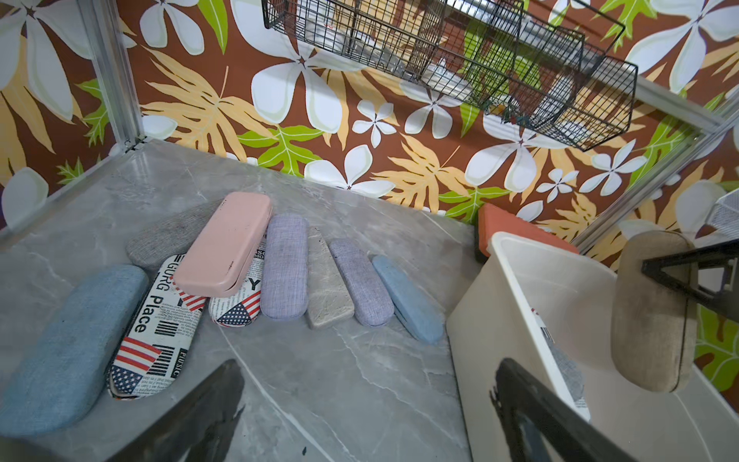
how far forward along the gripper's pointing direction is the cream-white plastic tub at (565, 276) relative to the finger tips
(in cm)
26.3 cm more.
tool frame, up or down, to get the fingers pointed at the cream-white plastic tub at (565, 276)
It's down.
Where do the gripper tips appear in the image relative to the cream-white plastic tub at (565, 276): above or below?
The gripper tips appear below the cream-white plastic tub at (565, 276) in the image.
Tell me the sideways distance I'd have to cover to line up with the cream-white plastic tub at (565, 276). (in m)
It comes to 0.307 m to the right.
